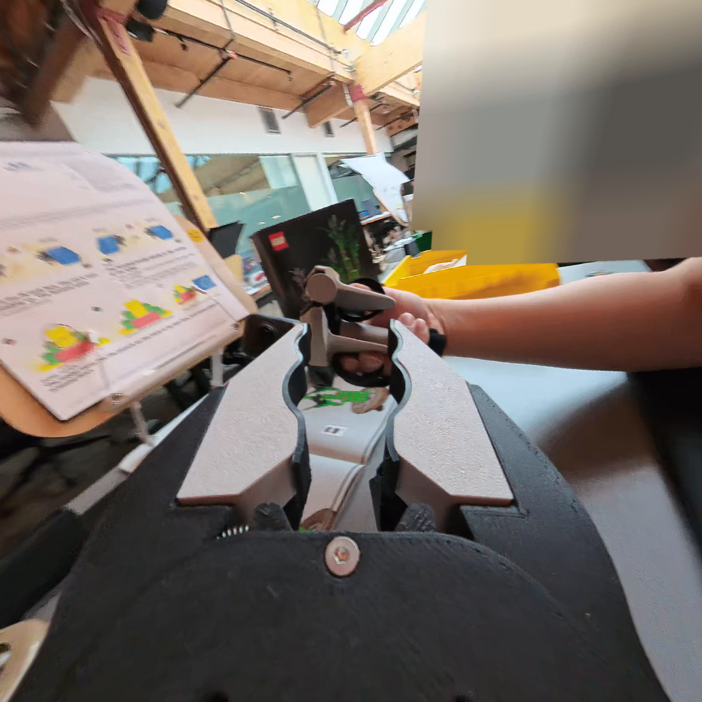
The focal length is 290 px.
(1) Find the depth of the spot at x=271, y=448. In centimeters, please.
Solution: 7.4 cm
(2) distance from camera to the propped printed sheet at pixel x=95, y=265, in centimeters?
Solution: 39.1 cm
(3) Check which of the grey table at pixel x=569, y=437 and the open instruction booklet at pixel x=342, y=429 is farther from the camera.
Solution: The open instruction booklet
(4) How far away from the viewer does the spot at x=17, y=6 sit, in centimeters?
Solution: 256.3 cm
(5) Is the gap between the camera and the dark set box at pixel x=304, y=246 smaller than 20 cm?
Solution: No
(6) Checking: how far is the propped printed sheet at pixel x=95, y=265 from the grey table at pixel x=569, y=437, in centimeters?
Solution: 58.7 cm
